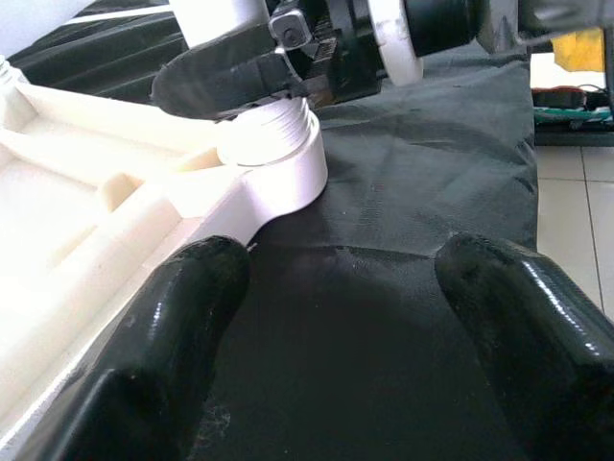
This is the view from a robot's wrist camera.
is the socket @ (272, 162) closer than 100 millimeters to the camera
no
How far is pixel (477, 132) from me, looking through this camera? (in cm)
16.9 centimeters
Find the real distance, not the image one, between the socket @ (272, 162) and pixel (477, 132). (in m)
0.091 meters
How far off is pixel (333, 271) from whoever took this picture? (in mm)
142 millimeters
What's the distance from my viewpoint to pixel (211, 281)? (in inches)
3.1 inches
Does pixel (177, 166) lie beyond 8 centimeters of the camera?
yes
